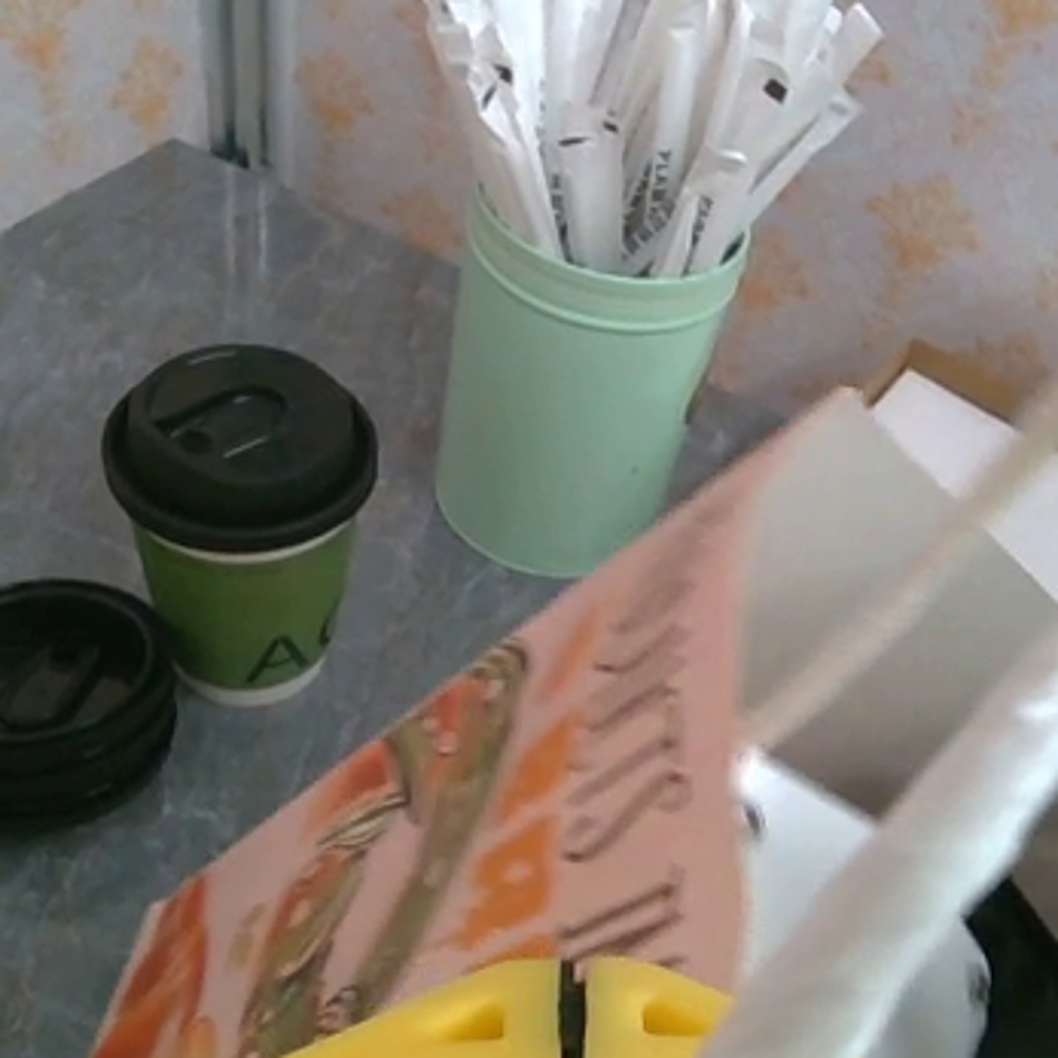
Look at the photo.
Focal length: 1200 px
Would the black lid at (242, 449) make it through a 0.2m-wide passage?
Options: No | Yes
Yes
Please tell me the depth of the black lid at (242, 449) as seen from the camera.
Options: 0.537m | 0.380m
0.380m
